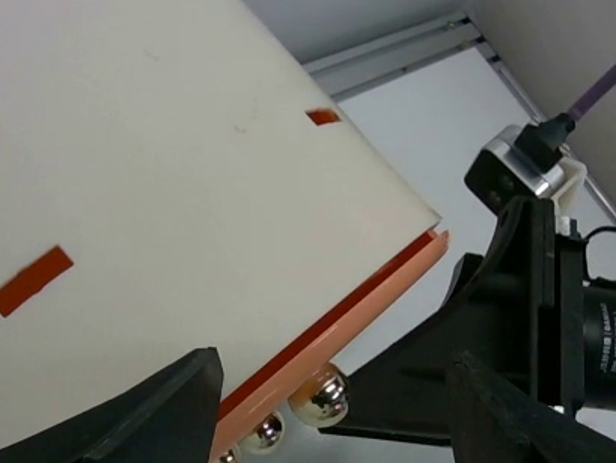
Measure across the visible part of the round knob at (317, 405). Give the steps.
Physical span ≈ 2.0 cm
Edge pixels: (303, 420), (343, 380)
Apparent span = √((343 - 303)² + (420 - 380)²) = 57 px
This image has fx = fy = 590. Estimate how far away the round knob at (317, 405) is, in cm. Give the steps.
Depth = focal length · physical span / apparent span = 590 · 2.0 / 57 = 20.7 cm
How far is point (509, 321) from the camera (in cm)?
23.6
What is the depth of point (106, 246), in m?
0.163
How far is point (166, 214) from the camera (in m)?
0.170
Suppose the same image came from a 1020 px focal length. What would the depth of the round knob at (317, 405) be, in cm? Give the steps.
Depth = focal length · physical span / apparent span = 1020 · 2.0 / 57 = 35.8 cm
